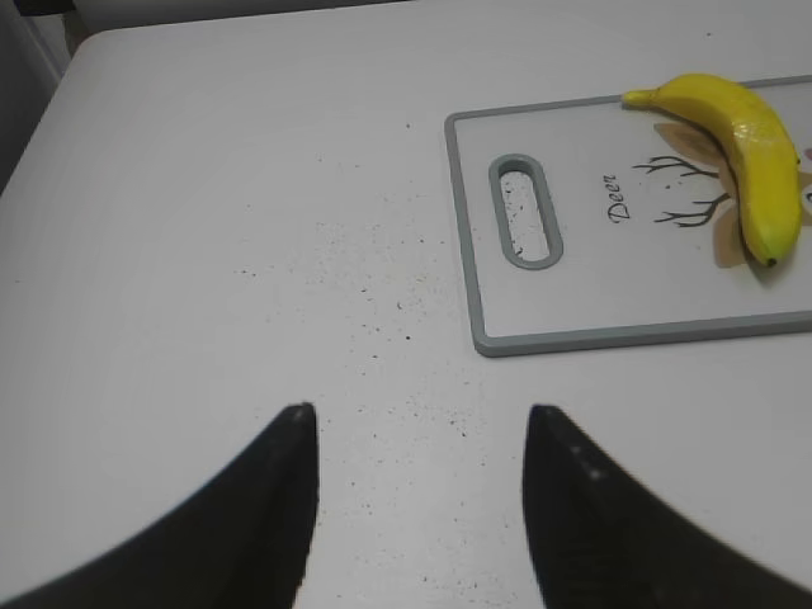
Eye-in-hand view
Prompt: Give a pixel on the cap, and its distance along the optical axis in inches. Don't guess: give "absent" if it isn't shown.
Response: absent

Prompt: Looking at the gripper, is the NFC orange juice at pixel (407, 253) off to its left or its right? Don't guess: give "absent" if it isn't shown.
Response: absent

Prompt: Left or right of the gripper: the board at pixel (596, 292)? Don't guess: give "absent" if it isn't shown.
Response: right

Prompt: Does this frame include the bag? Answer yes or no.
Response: No

